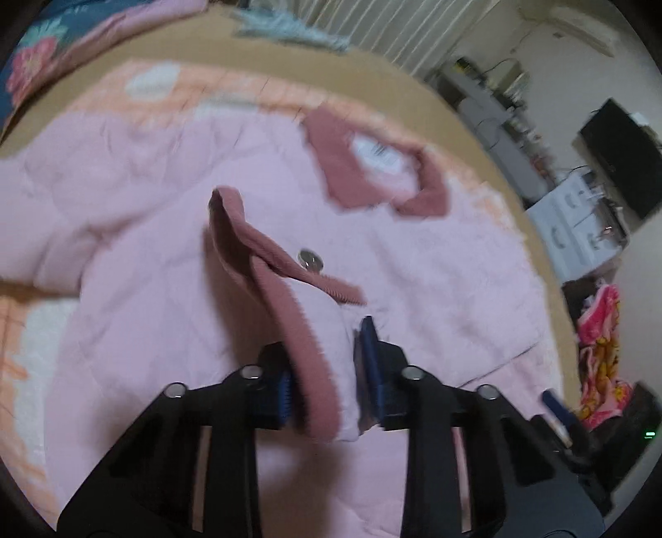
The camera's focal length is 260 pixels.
- What's the camera depth reading for pixel (439, 88)? Answer in cm. No need to be exact. Just the number.
= 210
- What's the camera depth reading for pixel (169, 155)? Answer in cm. No need to be exact. Just the number.
= 17
- What's the camera depth reading for pixel (513, 114)? Answer in cm. No need to be exact. Just the number.
= 149
- What's the camera depth reading for pixel (255, 396)? Answer in cm. No need to be exact. Just the number.
= 7
- What's the camera depth reading for pixel (348, 368)? Answer in cm. No need to be exact. Just the number.
= 9
- What's the camera depth reading for pixel (439, 138)? Answer in cm. No need to be exact. Just the number.
= 59
- What's the spatial distance between pixel (169, 155) and pixel (513, 114)? Answer in cm. No need to be exact. Just the number.
= 247
